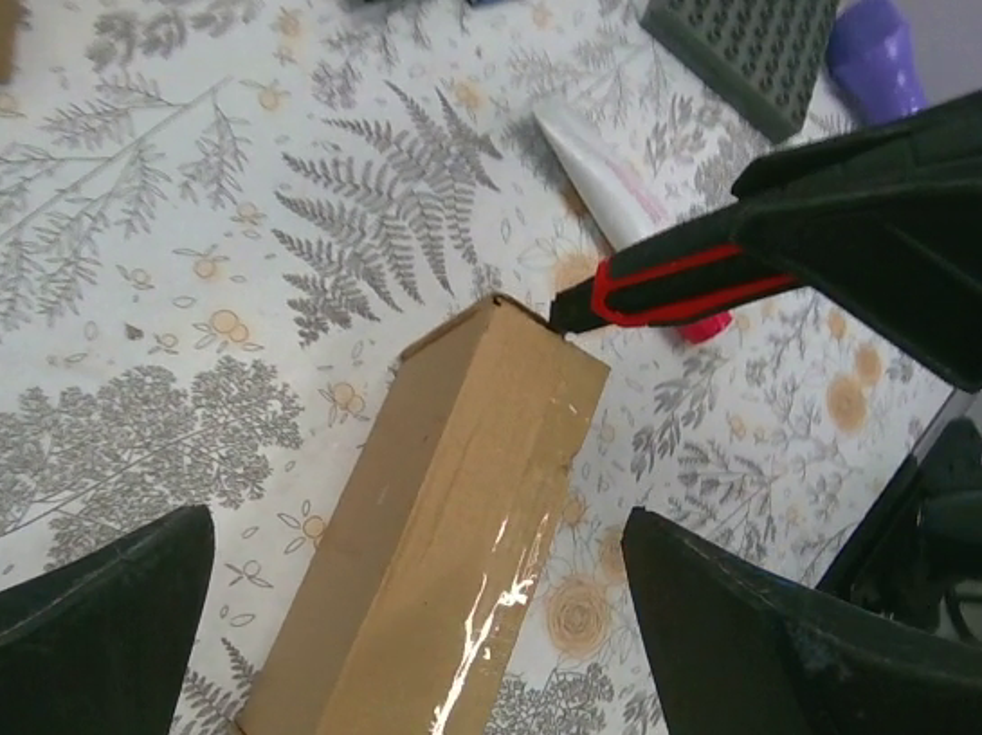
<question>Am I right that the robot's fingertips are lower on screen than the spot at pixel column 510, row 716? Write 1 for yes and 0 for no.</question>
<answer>0</answer>
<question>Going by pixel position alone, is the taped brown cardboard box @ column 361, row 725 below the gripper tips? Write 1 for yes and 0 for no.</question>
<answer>1</answer>
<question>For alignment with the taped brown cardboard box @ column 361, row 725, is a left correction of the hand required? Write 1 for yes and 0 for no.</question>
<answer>1</answer>
